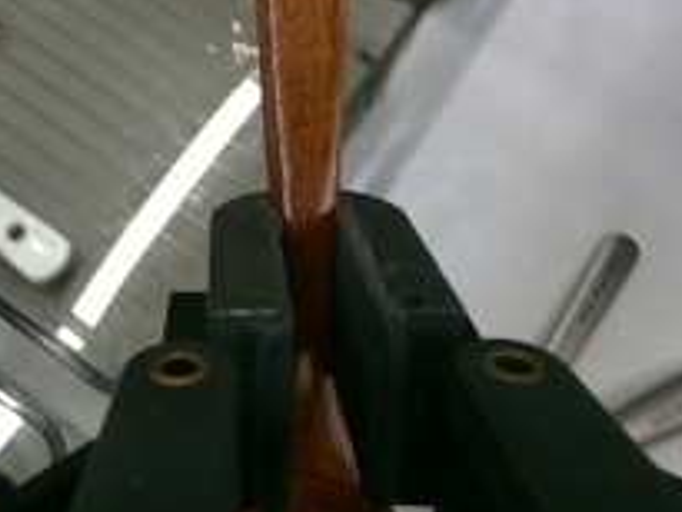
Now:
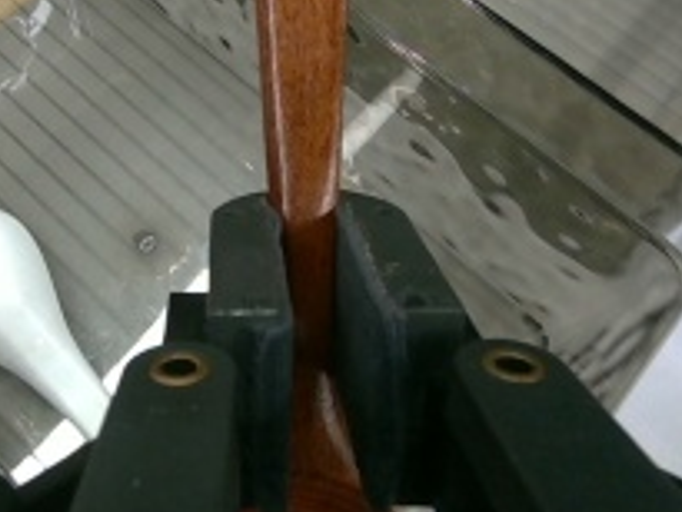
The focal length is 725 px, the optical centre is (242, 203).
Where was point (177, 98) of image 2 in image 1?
out of view
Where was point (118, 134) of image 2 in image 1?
out of view
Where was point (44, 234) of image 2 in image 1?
out of view
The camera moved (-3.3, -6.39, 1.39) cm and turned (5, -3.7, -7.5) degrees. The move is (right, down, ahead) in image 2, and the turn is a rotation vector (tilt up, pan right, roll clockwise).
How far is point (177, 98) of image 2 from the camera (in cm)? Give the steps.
Same point in image 1: out of view, so can't triangulate
Depth ~ 28.0 cm
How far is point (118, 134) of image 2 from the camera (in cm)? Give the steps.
Same point in image 1: out of view, so can't triangulate
Depth ~ 27.2 cm
